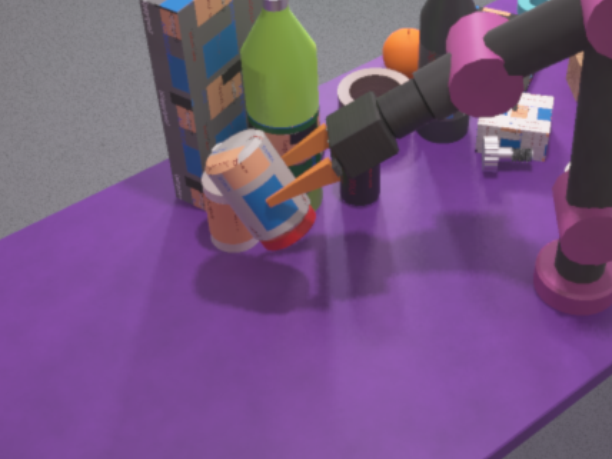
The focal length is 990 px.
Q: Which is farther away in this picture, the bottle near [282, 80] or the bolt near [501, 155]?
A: bolt
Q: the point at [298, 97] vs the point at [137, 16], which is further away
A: point at [137, 16]
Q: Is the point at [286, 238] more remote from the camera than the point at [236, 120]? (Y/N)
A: N
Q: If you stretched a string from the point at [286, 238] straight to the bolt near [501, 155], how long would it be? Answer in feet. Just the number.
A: 1.2
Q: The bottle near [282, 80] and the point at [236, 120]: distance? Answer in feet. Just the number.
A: 0.5
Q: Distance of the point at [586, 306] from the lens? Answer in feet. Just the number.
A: 3.7
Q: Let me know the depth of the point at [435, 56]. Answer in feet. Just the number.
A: 4.2
